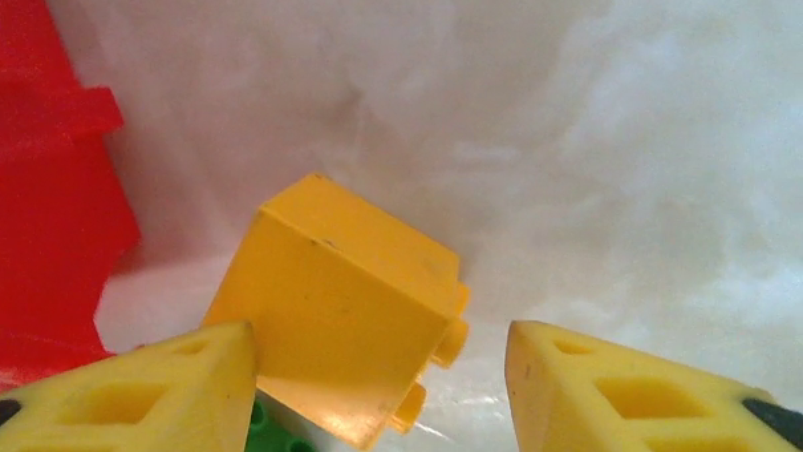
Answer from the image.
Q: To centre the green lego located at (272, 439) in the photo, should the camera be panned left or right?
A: left
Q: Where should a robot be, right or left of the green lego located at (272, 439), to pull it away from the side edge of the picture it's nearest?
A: right
